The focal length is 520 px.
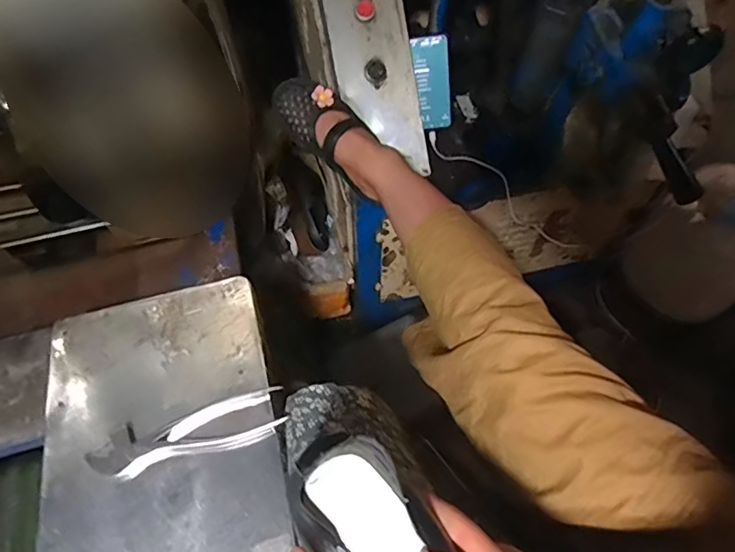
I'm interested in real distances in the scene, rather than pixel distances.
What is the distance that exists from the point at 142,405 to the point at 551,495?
400 mm

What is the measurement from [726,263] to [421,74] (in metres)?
0.970

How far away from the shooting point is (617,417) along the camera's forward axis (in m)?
0.455

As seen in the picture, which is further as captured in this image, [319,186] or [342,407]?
[319,186]

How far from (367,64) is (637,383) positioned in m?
1.203

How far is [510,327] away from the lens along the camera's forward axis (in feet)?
1.666

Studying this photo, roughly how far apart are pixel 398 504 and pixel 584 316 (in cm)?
127.0

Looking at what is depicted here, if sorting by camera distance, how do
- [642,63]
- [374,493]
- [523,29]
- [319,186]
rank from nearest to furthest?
1. [374,493]
2. [642,63]
3. [523,29]
4. [319,186]

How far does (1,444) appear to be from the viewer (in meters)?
0.522

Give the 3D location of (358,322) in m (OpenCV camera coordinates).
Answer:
(-0.023, 0.124, 1.376)

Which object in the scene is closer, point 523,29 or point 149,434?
point 149,434

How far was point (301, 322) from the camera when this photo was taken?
1134 mm

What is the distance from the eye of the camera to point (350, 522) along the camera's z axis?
13.47 inches

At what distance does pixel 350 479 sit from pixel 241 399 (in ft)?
0.698

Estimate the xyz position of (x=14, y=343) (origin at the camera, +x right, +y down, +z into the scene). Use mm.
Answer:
(-398, 76, 590)

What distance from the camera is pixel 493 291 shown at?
552 mm

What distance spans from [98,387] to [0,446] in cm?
10.5

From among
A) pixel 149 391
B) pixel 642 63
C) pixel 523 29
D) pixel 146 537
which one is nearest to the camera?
pixel 146 537

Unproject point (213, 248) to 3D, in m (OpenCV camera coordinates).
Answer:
(-0.214, -0.039, 0.726)

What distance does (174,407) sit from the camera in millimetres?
529

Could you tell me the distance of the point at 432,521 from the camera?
36.0 cm

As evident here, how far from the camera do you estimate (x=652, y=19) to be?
56.9 cm
